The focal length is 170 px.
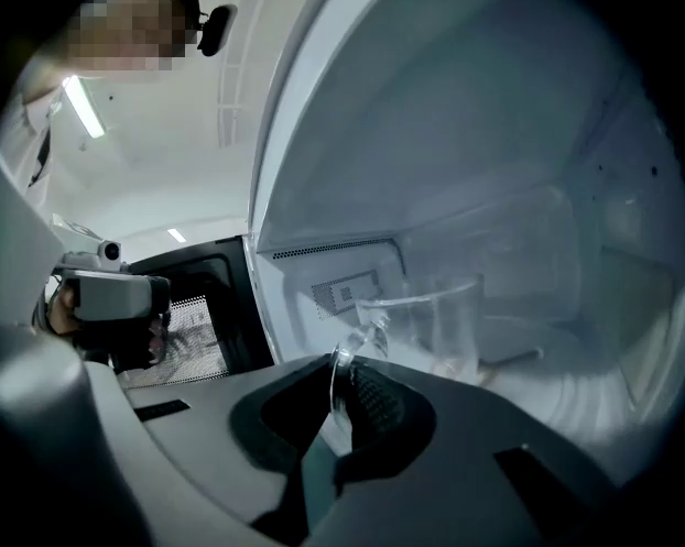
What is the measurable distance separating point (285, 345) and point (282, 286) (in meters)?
0.080

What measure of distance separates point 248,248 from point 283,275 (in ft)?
0.185

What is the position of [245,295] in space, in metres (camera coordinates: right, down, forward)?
(-0.122, 0.028, 0.191)

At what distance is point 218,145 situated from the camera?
5.785ft

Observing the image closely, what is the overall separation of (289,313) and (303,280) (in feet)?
0.162

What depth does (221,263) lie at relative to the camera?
0.177 m

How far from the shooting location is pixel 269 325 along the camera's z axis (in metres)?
0.199

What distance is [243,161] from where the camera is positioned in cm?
207.0

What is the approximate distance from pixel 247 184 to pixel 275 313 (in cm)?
280.8

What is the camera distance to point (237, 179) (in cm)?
208.7

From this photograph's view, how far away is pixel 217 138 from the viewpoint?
5.356 ft

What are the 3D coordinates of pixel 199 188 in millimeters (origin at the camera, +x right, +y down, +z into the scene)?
(-2070, -1220, 1809)

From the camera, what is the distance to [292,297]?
0.218 metres

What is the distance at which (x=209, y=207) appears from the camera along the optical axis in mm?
1930
